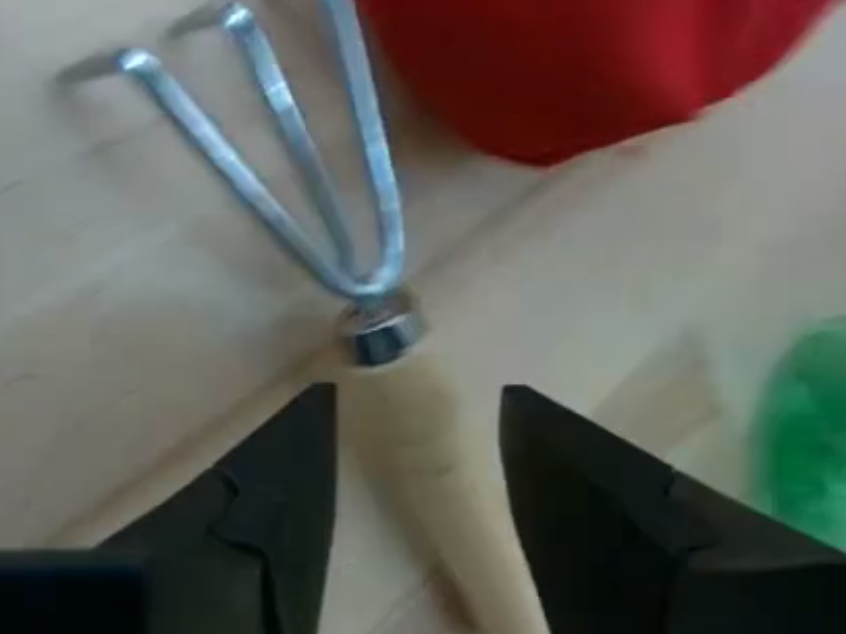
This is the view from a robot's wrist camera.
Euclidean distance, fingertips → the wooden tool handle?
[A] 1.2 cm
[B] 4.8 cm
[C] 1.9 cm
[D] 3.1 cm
D
